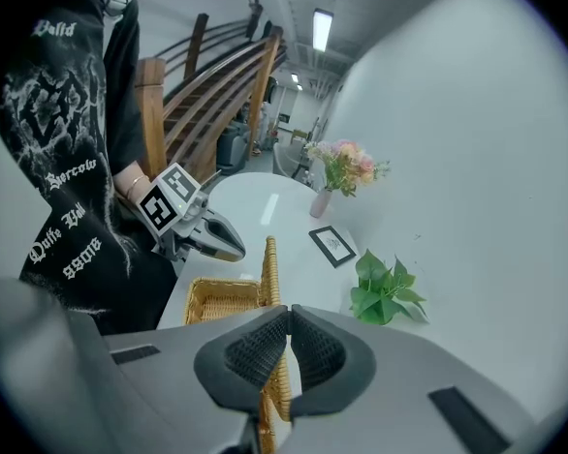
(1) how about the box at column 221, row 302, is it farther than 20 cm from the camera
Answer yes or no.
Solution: Yes
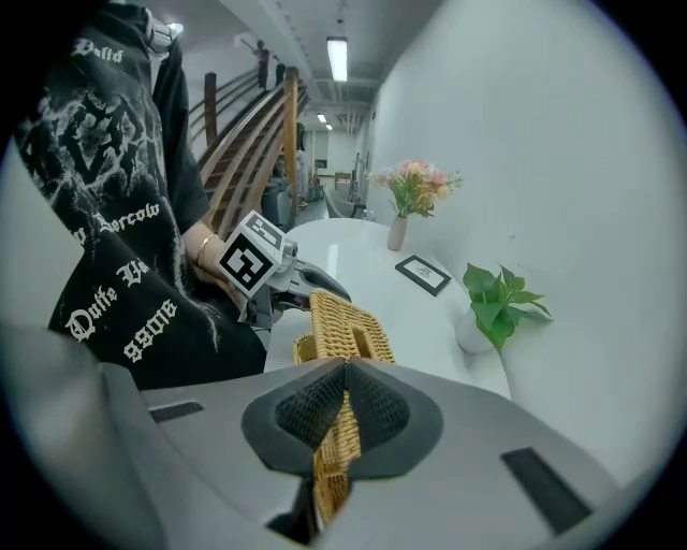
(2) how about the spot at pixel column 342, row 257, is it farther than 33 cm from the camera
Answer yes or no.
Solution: Yes
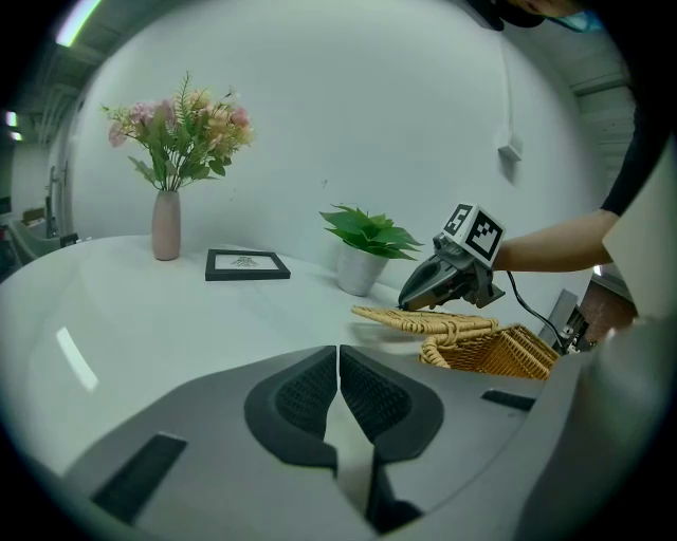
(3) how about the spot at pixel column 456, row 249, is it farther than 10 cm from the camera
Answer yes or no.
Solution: Yes
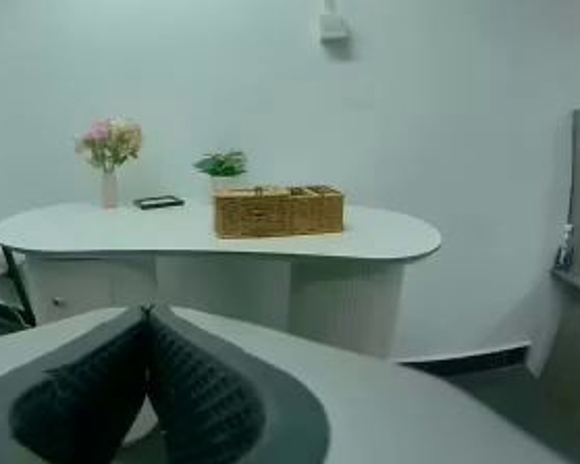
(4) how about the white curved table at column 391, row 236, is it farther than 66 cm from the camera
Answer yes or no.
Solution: Yes
